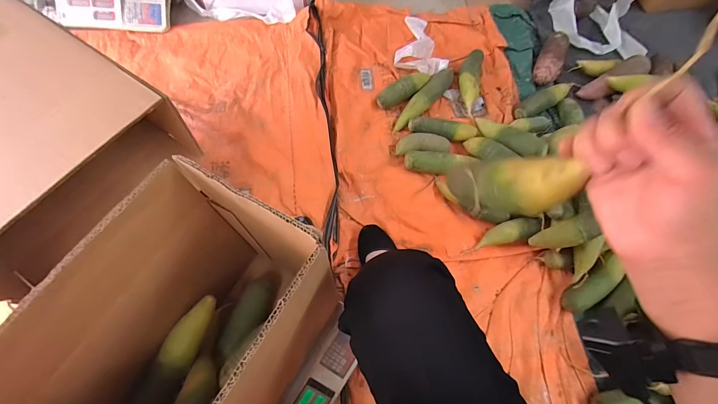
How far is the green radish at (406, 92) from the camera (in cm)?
96.9
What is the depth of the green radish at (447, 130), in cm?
91.7
